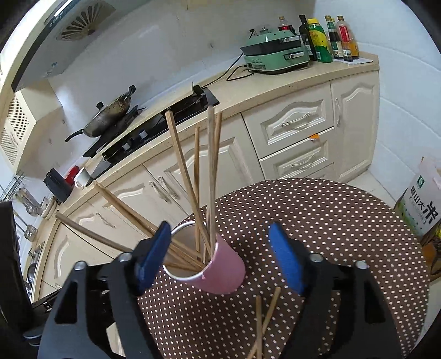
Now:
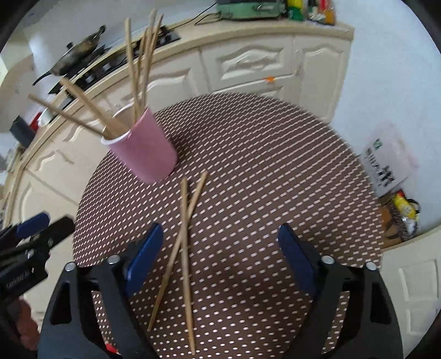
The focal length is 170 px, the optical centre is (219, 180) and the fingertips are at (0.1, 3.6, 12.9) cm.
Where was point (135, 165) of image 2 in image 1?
[206, 288]
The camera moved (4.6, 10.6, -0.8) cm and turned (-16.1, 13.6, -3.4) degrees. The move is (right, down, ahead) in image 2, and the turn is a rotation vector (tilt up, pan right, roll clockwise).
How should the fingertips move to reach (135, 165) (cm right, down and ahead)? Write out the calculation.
In image 1: (206, 288)
Lens distortion: too large to triangulate
Depth by eye: about 22.0 cm
Right of the camera: about -12.0 cm
Down from the camera: about -2.1 cm
Offset = (right, down, depth) - fingertips = (-12.0, -2.1, 22.0) - (0.1, 3.6, 12.9) = (-12.1, -5.7, 9.1) cm
Would closing now pinch that exact spot? no
